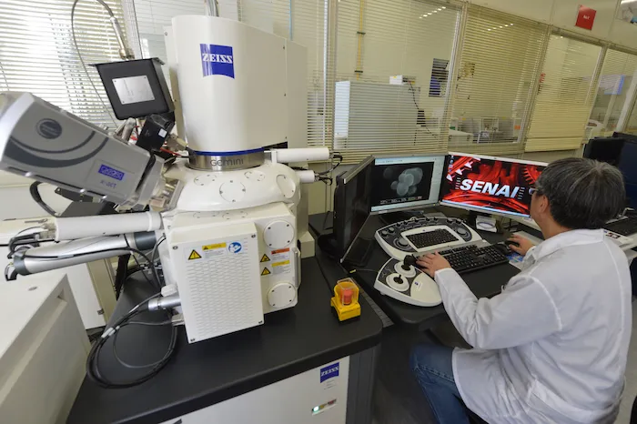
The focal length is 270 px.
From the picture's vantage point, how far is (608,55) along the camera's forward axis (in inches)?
116

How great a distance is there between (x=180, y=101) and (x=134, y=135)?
163mm

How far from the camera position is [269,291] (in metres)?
0.78

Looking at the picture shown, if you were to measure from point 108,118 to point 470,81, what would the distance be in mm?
2514

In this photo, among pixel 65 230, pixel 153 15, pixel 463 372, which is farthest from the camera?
pixel 153 15

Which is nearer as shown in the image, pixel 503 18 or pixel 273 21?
pixel 273 21

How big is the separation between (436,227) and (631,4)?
364 cm

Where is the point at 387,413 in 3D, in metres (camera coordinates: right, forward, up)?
(0.34, 1.33, -0.99)

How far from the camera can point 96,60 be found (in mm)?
1274

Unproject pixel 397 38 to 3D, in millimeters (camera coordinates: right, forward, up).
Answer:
(542, 1860, 1193)

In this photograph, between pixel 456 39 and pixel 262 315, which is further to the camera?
pixel 456 39

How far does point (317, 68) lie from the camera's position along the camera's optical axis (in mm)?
1688

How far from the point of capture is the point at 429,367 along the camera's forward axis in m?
1.07

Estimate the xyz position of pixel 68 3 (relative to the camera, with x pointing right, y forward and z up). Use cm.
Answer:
(-108, 117, 90)

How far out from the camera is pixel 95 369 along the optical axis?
2.24ft

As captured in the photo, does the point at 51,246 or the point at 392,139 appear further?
the point at 392,139

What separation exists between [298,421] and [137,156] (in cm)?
86

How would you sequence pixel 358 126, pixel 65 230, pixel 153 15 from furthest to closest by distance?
pixel 358 126 > pixel 153 15 > pixel 65 230

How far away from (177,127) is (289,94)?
42cm

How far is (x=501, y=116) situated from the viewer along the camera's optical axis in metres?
2.49

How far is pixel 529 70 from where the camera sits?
245cm

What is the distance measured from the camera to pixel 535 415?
81 centimetres

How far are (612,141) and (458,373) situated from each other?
2.38 meters
